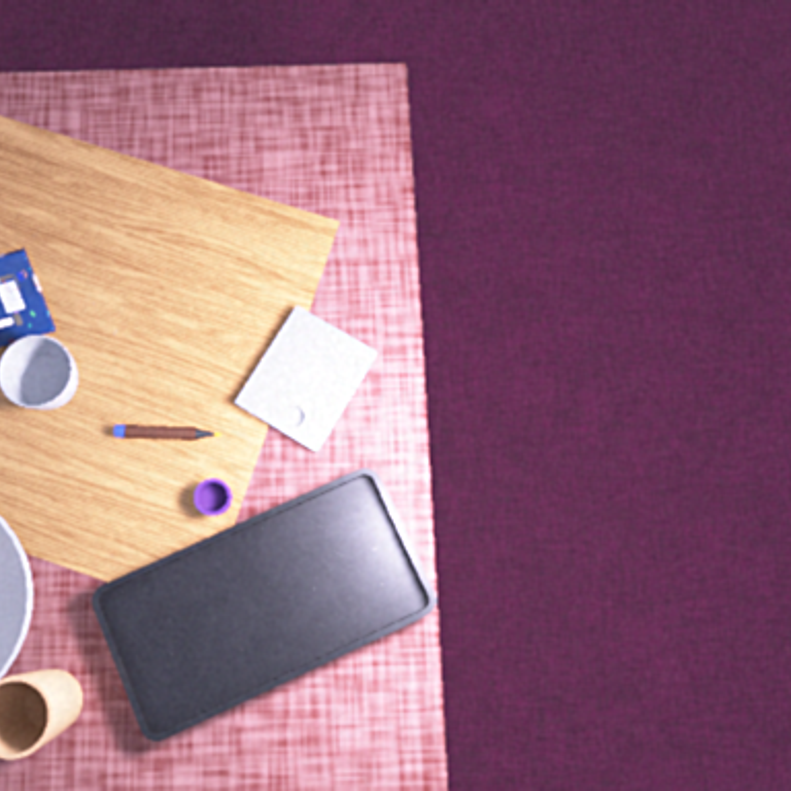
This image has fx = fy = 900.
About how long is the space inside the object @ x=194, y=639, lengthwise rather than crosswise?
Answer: 26.5 cm
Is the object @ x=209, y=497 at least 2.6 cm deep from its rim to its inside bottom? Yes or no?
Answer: no
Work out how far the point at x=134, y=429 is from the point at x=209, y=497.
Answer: 9.2 cm
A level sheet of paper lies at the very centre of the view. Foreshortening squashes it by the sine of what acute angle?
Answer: 76°
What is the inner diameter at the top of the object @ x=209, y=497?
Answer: 2.7 cm
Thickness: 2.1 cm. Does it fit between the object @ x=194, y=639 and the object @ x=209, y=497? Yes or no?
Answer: no
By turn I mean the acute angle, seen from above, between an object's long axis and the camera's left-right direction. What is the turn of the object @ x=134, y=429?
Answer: 1°
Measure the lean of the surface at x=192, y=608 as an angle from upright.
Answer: 90°
